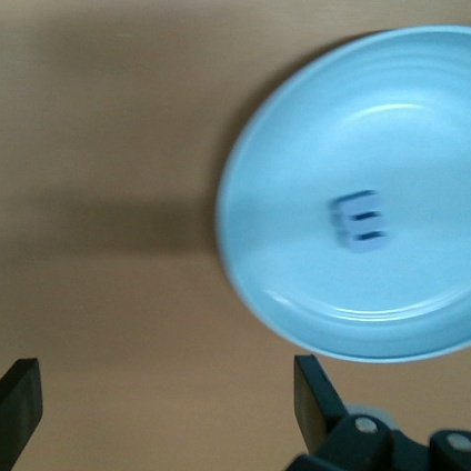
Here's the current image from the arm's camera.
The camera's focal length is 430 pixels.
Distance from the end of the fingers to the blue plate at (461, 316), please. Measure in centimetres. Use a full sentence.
Right now, the blue plate is 20.1 centimeters from the gripper tips.
